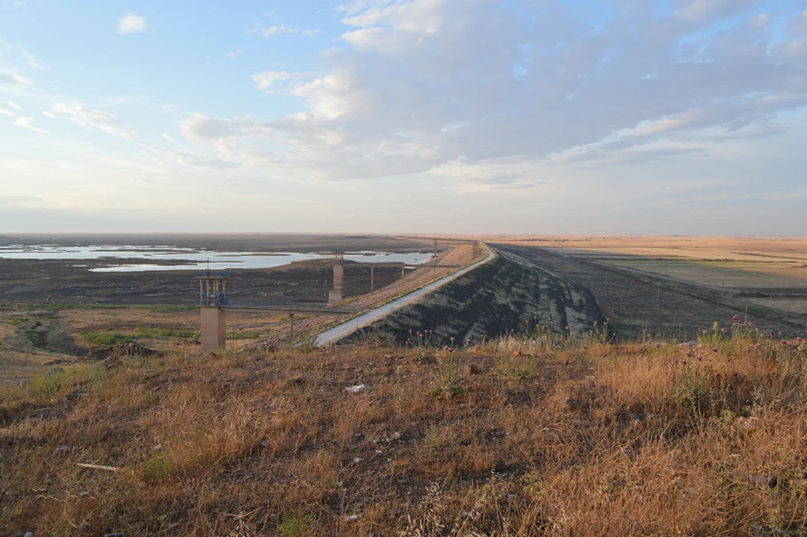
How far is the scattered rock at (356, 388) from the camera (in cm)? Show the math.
Edge pixels: (345, 389), (370, 387)
Actual size ≈ 37.5 cm
Apparent size = sqrt((370 - 345)^2 + (389 - 387)^2) = 25 px
Focal length ≈ 460 px
Distance from the camera = focal length * actual size / apparent size = 460 * 37.5 / 25 = 690.0 cm
